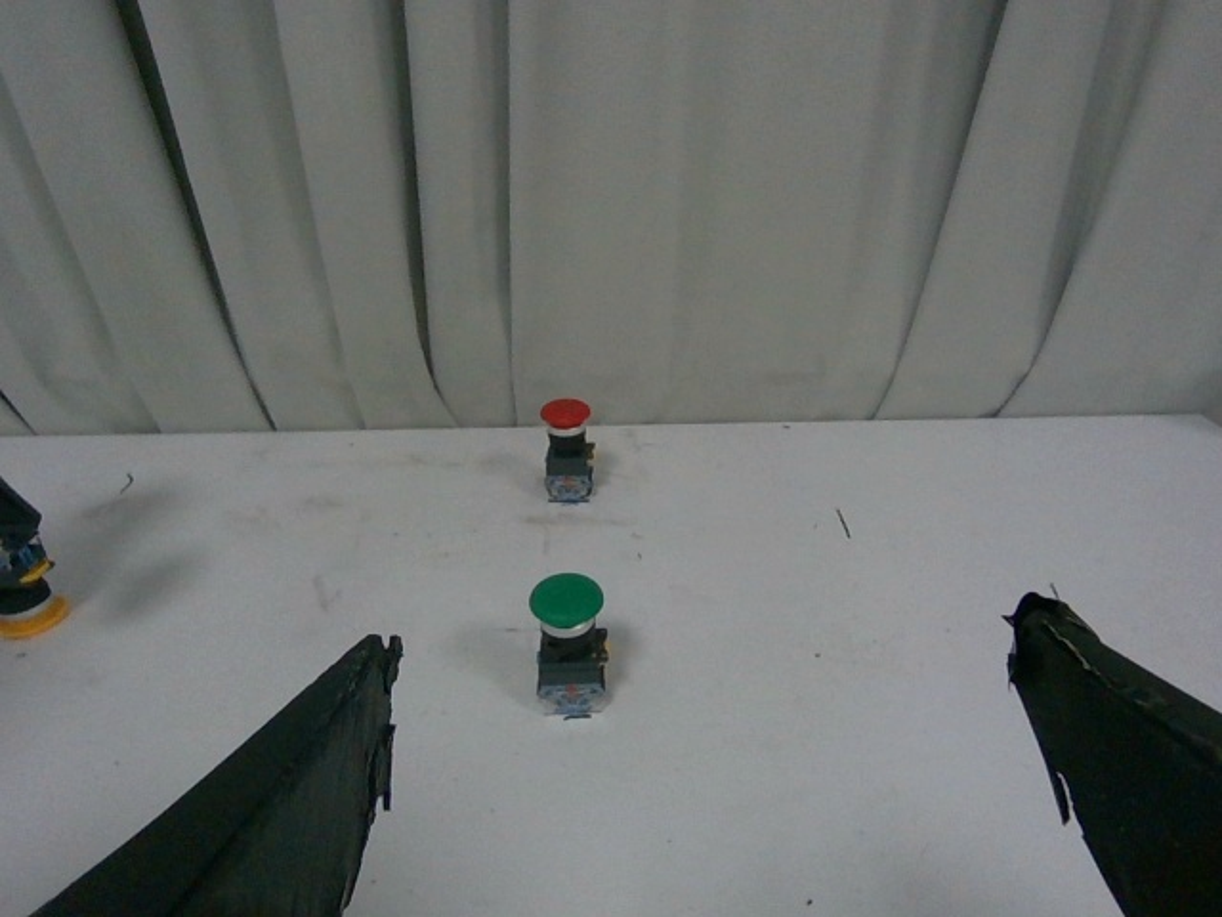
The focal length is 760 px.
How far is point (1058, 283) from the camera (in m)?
0.626
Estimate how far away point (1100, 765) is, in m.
0.086
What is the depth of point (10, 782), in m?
0.396
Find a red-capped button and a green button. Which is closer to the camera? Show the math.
Red-capped button: at (566, 411), depth ≈ 57.9 cm
Green button: at (566, 600), depth ≈ 39.3 cm
Comparison: 39.3 < 57.9
Closer to the camera: green button
